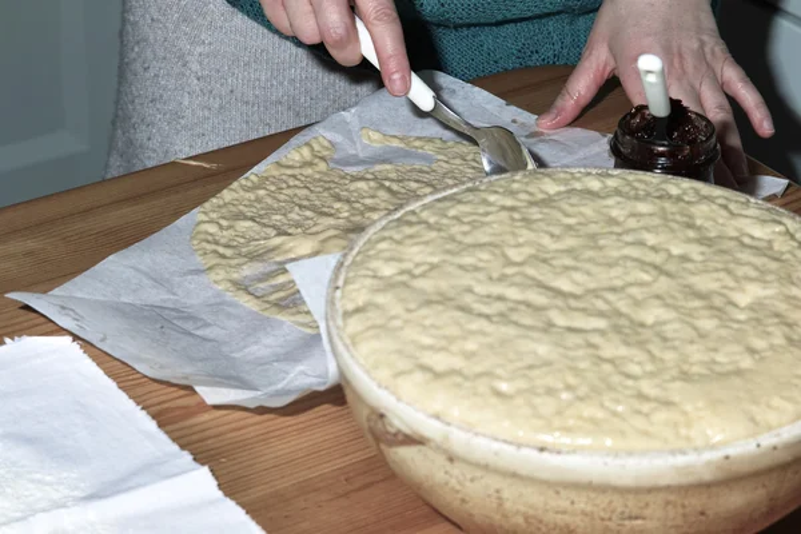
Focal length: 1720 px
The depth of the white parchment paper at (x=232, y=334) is 1.132 meters.
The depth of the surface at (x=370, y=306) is 0.940 meters.
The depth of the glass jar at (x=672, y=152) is 1.140 meters.
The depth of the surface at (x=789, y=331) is 0.914 meters.
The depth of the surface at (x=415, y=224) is 0.995 meters.
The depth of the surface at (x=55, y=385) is 1.079 meters.
